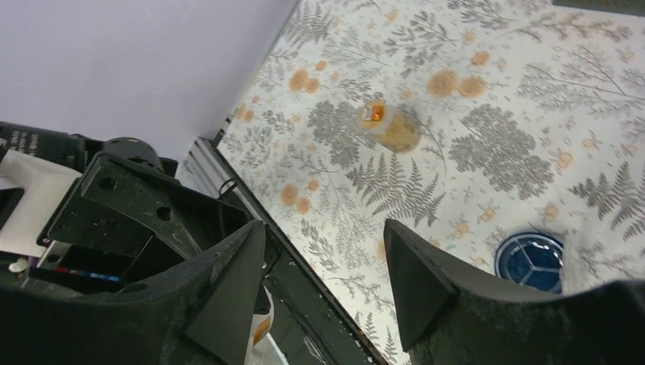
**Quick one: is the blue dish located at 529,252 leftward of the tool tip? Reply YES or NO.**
NO

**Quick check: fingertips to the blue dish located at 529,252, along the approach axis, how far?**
3.5in from the fingertips.

